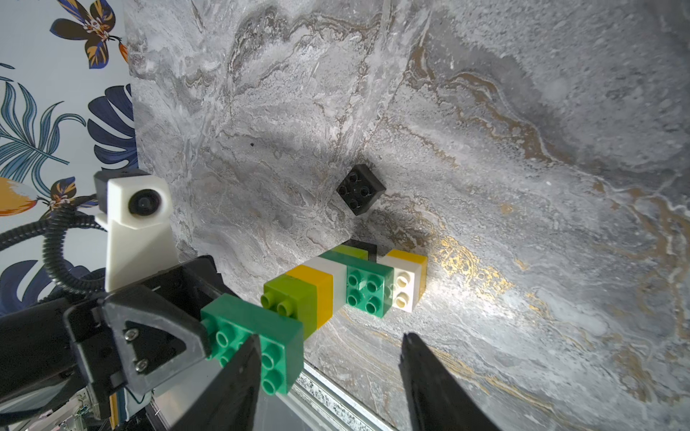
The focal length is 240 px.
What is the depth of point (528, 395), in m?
0.183
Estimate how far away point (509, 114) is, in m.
0.166
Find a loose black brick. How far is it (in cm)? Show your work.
Position in the image: (360, 194)
Edges: (347, 174), (372, 204)
Span in the image = sqrt((372 - 347)^2 + (204 - 174)^2) = 39 px
Actual span ≈ 3.4 cm
Depth = focal length * actual span / span in the image = 240 * 3.4 / 39 = 20.9 cm
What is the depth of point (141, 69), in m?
0.478
